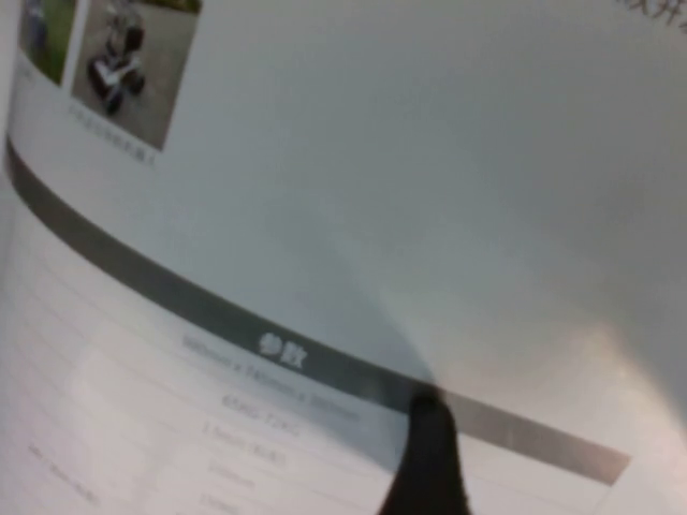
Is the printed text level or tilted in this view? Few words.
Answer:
Tilted, sloping down to the right
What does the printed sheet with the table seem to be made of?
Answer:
It looks like slightly glossy paper.
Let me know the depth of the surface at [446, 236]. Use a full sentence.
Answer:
From where the picture was taken, the surface at [446, 236] is about 10.6cm away.
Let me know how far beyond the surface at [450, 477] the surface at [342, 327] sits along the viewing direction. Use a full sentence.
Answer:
In this image, the surface at [342, 327] is behind the surface at [450, 477] by roughly 2.7cm.
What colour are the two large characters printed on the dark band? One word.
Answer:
White
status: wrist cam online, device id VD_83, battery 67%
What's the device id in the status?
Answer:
The device id is VD_83.
